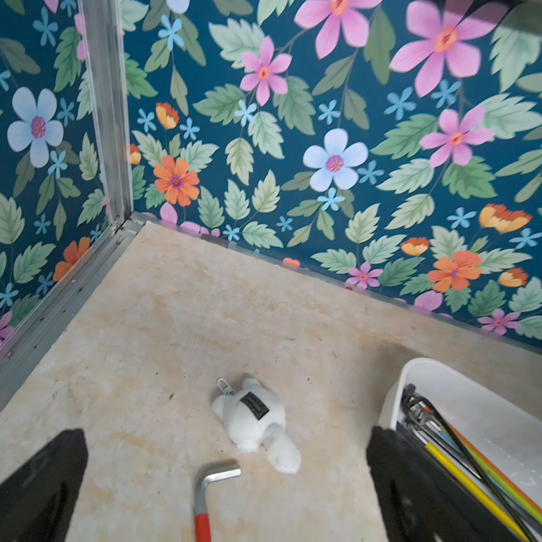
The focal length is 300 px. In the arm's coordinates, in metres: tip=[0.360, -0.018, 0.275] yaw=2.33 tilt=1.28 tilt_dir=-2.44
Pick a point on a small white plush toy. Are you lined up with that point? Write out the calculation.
Small white plush toy: at (251, 413)
Spot straight below the gripper: below the image
Error right in the image ≈ 0.061 m
Error up in the image ≈ 0.102 m
Image right, in the arm's axes = (cos(yaw), sin(yaw)) = (cos(2.33), sin(2.33)) = (-0.688, 0.725)
Image up, in the arm's axes = (-sin(yaw), cos(yaw)) = (-0.725, -0.688)
Move = error right × image right + error up × image up = 0.061 × (-0.688, 0.725) + 0.102 × (-0.725, -0.688) = (-0.116, -0.026) m
New position = tip + move = (0.360, -0.018) + (-0.116, -0.026) = (0.244, -0.044) m
Distance to move = √((-0.116)² + (-0.026)²) = 0.119 m
Lined up (within 0.02 m)? 0.119 ≥ 0.02, so no
